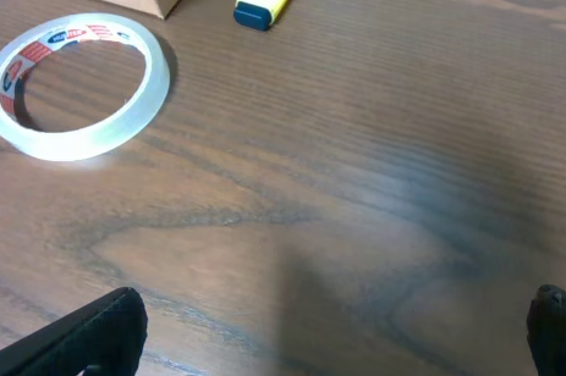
### From the camera's view, which way, right or left, would the gripper need to slide to meet the white tape roll?
(1) left
(2) right
(1)

### To get the white tape roll out of the picture by the longest sideways route, do I slide it left or right?
(1) left
(2) right
(2)

